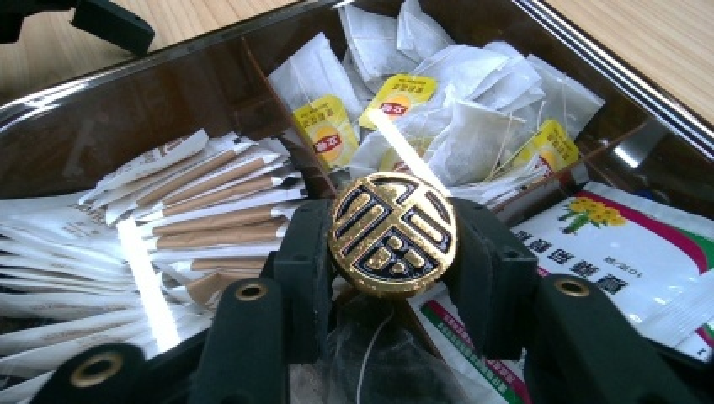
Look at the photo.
[request] How far does the camera sit from the round gold knob at (x=391, y=233), in cm? Leave out the unit.
[reply] 8.7
[request] How far does the camera sit from the tin at (x=103, y=93), in cm? Leave out the unit.
[reply] 15.0
[request] How far does the camera sit from the spot at (x=341, y=63), in cm? Leave out the unit.
[reply] 18.0
